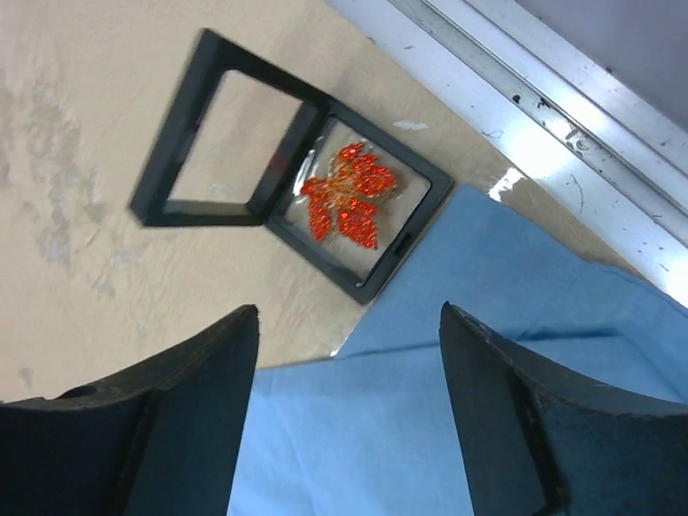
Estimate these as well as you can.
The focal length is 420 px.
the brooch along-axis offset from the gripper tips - 0.059 meters
